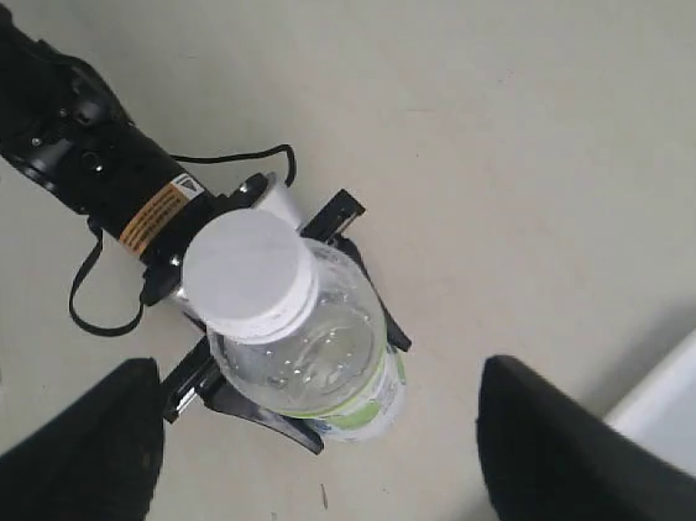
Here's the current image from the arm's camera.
What gripper opening do I need for the cap? 4.2 cm
Could you estimate how far the cap is from the camera? 18.2 cm
